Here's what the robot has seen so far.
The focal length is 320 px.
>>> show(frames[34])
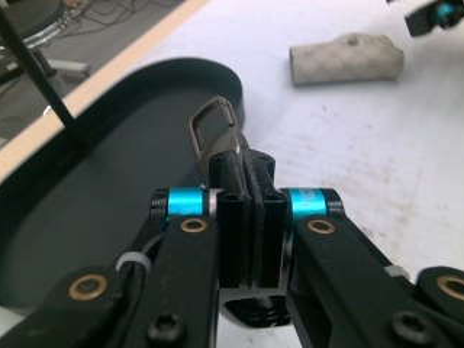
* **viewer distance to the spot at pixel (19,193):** 27.8 cm
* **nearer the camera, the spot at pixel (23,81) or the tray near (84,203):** the tray near (84,203)
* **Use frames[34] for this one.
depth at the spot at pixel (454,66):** 33.9 cm
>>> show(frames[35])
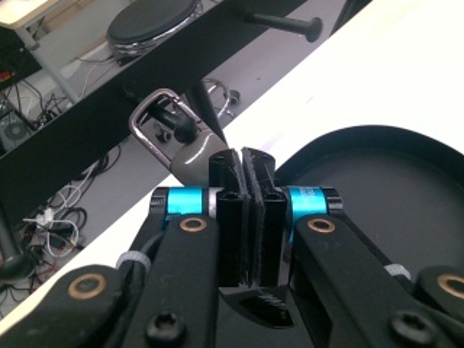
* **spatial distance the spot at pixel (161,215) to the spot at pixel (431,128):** 30.7 cm
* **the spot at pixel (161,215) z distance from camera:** 8.7 cm
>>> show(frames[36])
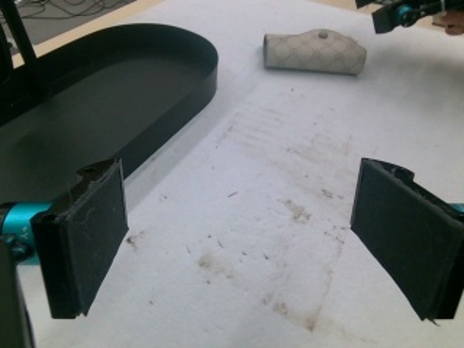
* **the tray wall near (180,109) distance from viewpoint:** 26.4 cm
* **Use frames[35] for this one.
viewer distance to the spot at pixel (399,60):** 37.6 cm
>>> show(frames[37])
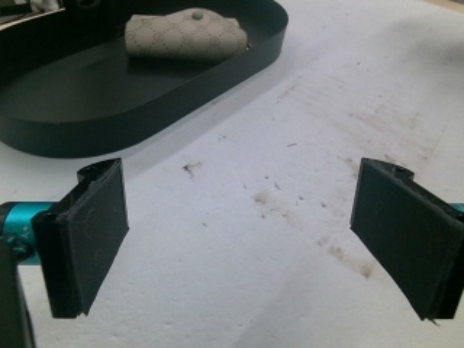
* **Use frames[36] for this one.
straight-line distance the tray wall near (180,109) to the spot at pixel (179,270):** 13.5 cm
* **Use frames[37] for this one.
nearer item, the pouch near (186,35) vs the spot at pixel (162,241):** the spot at pixel (162,241)
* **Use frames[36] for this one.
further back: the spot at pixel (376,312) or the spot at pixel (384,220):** the spot at pixel (376,312)
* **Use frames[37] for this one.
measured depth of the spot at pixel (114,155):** 20.5 cm
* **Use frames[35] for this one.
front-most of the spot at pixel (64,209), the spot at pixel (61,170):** the spot at pixel (61,170)
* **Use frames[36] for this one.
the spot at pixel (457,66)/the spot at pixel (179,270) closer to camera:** the spot at pixel (179,270)
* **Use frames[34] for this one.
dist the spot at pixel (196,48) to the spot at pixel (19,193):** 28.6 cm
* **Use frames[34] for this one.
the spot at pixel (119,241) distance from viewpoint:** 25.1 cm
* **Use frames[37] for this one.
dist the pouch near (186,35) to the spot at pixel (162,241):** 18.9 cm
